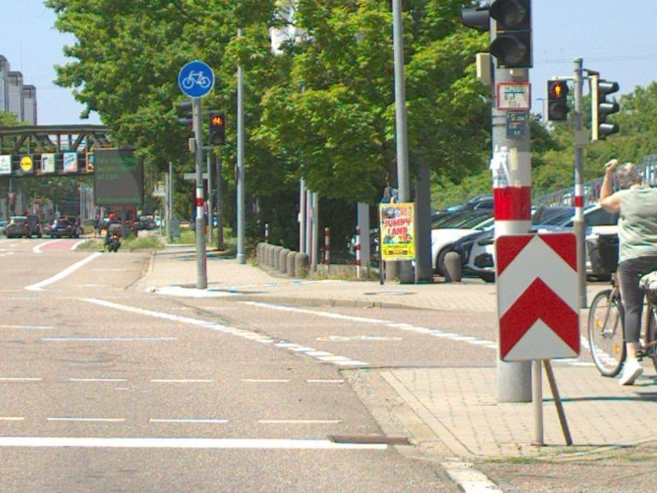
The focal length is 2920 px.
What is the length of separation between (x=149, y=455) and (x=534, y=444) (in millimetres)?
2374

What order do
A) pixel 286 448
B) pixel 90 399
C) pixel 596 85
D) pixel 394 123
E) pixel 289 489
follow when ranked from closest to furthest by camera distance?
pixel 289 489, pixel 286 448, pixel 90 399, pixel 596 85, pixel 394 123

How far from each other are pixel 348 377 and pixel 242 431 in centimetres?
515

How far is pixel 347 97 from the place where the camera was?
47.5 metres

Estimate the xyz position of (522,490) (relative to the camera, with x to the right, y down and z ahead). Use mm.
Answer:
(1027, 1277, 15420)

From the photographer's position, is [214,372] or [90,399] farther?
[214,372]

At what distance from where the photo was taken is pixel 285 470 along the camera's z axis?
1648 centimetres

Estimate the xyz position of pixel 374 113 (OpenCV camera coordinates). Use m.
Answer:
(0.75, -2.15, 47.41)

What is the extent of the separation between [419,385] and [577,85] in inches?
618

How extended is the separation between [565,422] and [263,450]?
8.37 ft

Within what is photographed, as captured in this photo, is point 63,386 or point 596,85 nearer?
point 63,386

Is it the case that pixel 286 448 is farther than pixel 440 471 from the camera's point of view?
Yes

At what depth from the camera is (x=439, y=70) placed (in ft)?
160

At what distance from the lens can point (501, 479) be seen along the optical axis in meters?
15.9

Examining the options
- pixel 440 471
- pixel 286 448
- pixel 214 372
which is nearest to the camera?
pixel 440 471

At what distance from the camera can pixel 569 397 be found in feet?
71.3

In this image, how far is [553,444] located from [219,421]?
2.72 metres

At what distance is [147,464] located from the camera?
16.7m

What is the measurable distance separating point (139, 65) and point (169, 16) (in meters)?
1.55

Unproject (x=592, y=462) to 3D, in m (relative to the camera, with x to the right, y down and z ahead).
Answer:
(1.54, 1.25, 17.09)

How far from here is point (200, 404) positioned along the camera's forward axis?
21.1 m

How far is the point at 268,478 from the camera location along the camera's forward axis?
15.8 meters

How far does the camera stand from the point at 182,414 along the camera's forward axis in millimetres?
20232
